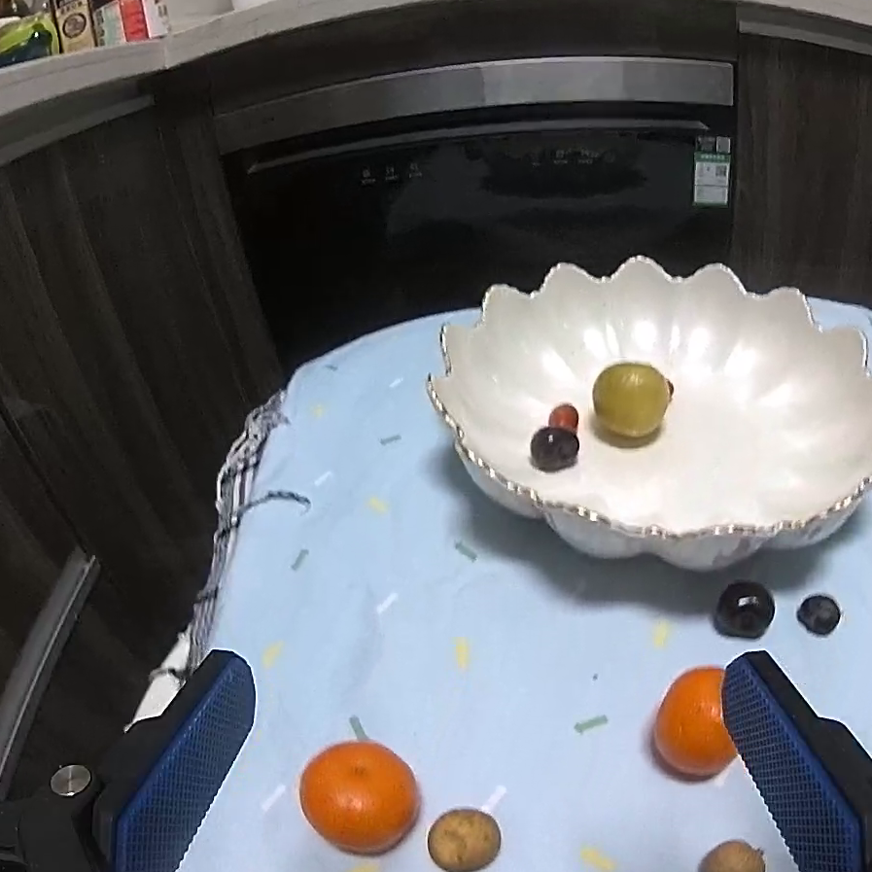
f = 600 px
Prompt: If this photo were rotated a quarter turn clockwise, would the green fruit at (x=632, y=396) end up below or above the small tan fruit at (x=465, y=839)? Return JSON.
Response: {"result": "below"}

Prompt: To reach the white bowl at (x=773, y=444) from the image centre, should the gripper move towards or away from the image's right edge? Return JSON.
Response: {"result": "towards"}

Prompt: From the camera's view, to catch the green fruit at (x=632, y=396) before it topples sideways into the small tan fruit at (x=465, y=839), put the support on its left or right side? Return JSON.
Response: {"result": "left"}

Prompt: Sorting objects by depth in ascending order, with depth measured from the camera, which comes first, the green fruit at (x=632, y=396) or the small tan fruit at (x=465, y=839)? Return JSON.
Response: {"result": "the small tan fruit"}

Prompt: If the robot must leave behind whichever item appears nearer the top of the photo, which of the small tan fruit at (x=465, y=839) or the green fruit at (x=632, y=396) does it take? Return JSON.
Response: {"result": "the small tan fruit"}

